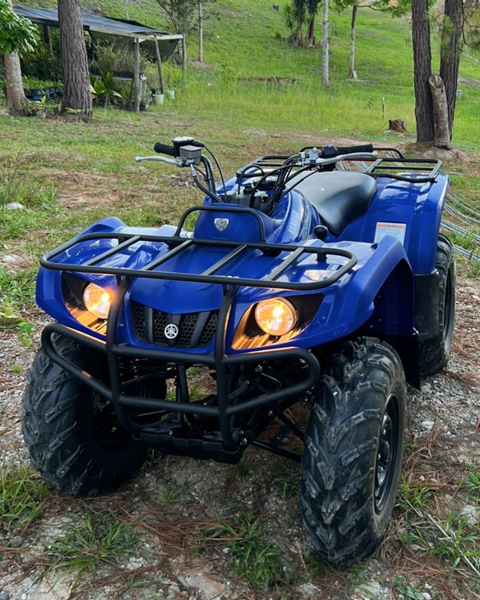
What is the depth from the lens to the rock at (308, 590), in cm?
212.4
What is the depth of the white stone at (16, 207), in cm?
630.1
